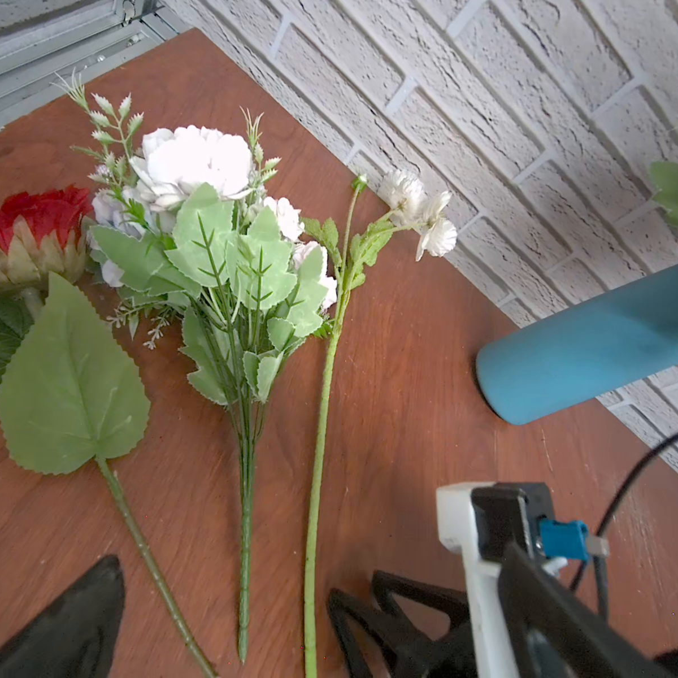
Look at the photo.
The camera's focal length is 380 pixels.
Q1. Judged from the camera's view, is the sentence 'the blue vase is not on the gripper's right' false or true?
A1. false

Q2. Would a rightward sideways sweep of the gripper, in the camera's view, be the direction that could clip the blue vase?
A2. yes

